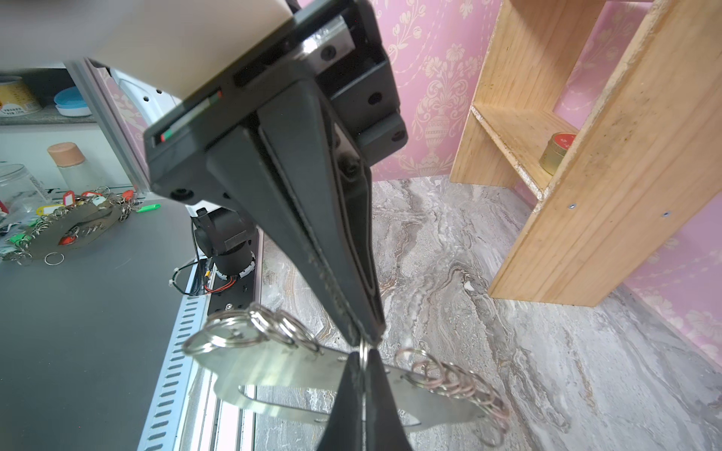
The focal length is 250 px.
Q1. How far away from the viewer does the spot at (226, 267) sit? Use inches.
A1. Around 17.5 inches

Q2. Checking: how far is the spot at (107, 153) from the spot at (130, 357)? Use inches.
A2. Around 20.3 inches

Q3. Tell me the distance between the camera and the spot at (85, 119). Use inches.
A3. Around 22.9 inches

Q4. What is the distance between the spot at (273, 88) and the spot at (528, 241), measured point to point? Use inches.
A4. Around 16.5 inches

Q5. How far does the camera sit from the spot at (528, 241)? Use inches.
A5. Around 15.2 inches

